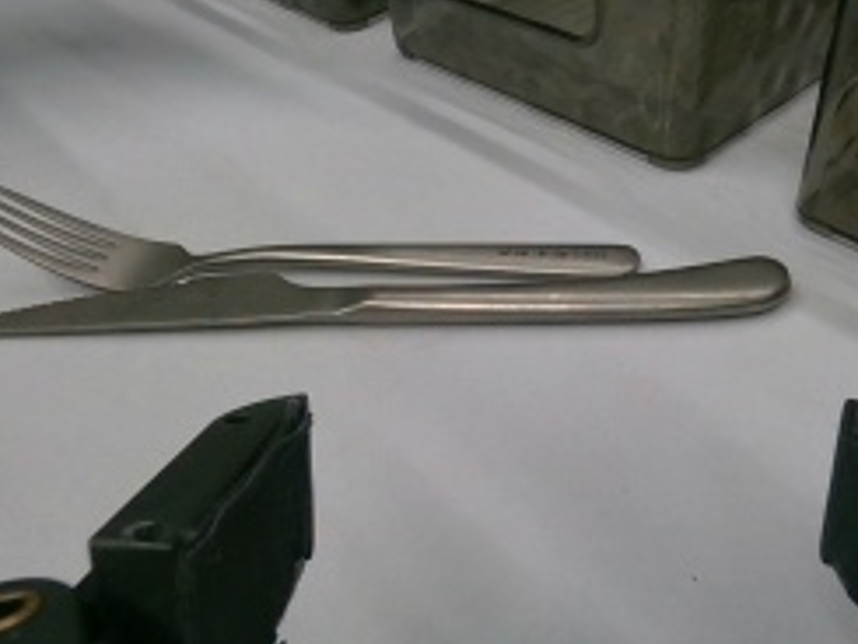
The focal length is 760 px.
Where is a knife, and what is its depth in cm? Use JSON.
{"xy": [737, 288], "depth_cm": 18.8}
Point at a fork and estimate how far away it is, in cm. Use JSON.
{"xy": [113, 260], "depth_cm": 22.7}
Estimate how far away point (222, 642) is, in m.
0.069
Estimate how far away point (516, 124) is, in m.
0.262
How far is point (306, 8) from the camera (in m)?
0.344
